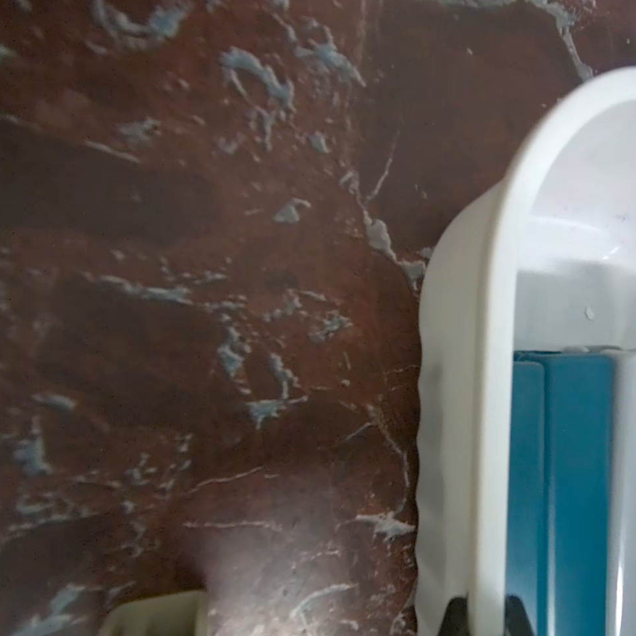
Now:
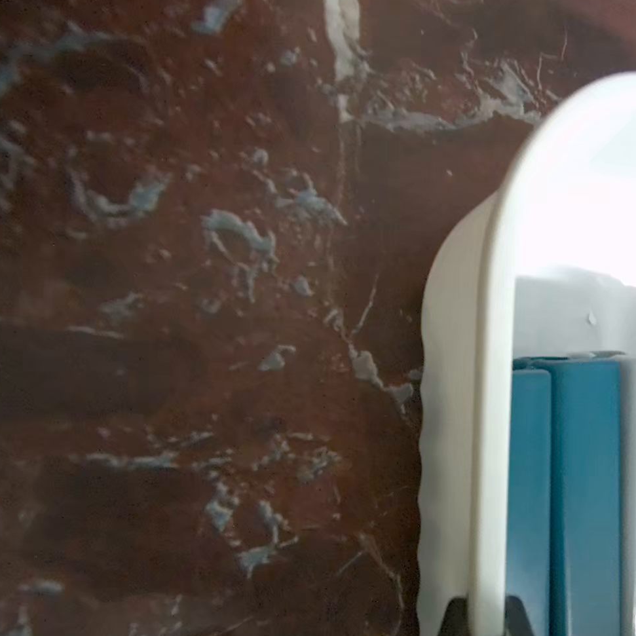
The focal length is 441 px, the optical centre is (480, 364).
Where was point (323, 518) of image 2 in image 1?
[332, 382]
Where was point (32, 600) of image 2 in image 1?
[45, 412]
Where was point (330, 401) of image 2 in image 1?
[343, 265]
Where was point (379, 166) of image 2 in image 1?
[400, 32]
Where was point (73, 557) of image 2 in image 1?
[85, 376]
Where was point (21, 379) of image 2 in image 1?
[38, 187]
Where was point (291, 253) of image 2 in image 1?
[309, 106]
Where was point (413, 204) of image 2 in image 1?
[432, 77]
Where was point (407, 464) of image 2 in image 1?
[417, 342]
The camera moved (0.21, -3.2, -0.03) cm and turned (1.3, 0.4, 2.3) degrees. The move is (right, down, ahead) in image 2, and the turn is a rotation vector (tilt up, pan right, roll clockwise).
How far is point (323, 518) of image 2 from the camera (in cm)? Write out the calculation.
Match in image 1: (332, 382)
Lens distortion: small, but non-square pixels can throw off triangulation
Depth ≈ 12.6 cm
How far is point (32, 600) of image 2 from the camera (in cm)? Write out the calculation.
Match in image 1: (45, 412)
Lens distortion: small, but non-square pixels can throw off triangulation
Depth ≈ 9.4 cm
